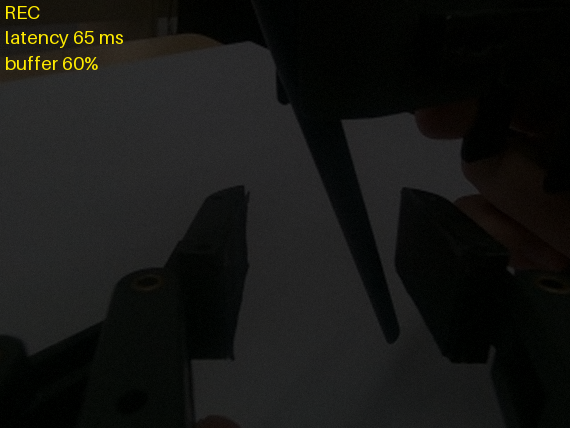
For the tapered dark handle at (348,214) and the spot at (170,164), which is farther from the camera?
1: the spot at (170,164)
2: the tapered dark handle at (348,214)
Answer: 1
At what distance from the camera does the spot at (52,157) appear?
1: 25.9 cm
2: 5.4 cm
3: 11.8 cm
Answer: 1
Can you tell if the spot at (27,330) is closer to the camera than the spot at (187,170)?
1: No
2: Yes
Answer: 2
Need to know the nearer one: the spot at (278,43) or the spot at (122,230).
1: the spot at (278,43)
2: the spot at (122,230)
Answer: 1
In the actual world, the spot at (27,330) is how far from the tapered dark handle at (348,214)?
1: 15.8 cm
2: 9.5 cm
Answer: 1
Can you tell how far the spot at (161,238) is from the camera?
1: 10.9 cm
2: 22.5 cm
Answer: 2
